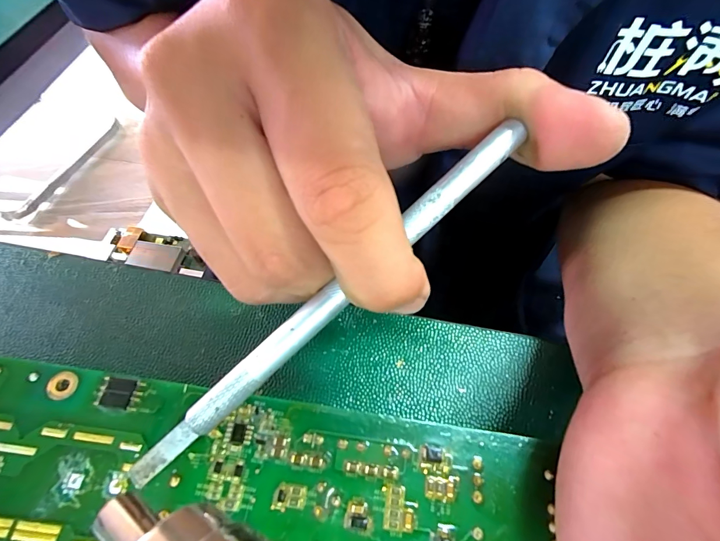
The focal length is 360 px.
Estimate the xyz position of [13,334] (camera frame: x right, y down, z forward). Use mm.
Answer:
(-158, 29, 164)

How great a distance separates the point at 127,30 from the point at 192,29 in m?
0.214

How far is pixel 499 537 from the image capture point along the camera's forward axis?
92 millimetres

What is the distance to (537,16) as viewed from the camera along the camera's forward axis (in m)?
0.113

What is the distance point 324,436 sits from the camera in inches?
3.92

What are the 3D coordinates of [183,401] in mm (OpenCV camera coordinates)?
(-49, 36, 100)

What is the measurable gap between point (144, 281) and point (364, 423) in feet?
0.444

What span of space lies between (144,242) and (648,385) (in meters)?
0.963

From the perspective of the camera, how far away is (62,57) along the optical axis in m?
0.363

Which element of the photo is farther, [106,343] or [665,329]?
[106,343]

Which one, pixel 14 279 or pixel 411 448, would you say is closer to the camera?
pixel 411 448

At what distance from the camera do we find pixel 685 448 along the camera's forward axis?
0.073 metres

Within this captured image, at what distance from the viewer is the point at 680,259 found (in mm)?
135

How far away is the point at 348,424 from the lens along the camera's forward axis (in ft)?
0.333

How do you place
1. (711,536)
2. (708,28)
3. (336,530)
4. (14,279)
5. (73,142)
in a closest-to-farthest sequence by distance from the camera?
(711,536), (336,530), (708,28), (14,279), (73,142)

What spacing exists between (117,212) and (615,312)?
139.6cm

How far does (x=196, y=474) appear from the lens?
9.3 cm

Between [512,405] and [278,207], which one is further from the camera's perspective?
[512,405]

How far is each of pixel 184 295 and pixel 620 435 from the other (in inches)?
6.70

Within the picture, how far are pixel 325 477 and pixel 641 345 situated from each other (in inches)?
3.70

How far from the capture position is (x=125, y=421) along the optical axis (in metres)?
0.096

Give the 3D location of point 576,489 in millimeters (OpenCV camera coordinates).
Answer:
(49, 50, 82)

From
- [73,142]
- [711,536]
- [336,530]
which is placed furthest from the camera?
[73,142]
